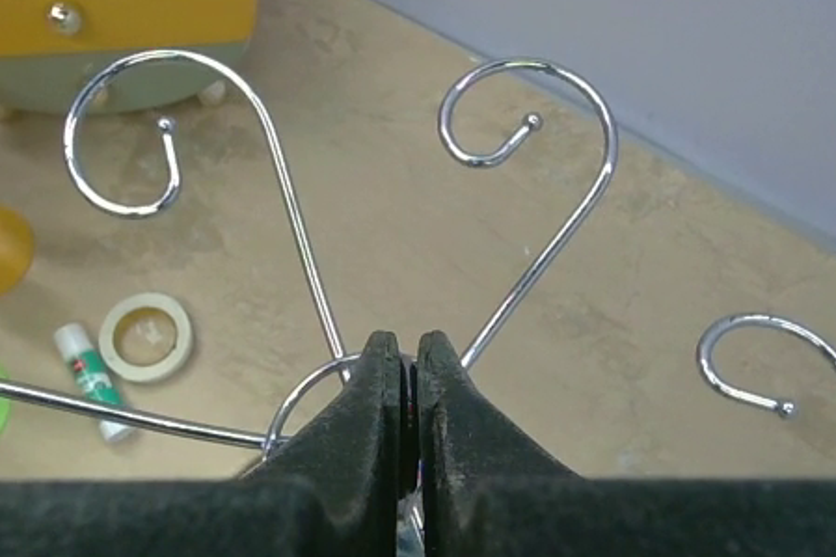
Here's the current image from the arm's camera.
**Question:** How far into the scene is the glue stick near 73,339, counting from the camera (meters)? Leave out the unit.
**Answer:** 0.477

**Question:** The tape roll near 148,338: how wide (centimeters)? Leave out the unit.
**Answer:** 6.1

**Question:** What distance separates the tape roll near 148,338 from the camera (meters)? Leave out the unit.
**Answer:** 0.501

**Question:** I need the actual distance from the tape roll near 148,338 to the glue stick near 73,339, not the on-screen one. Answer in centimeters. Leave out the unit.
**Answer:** 4.7

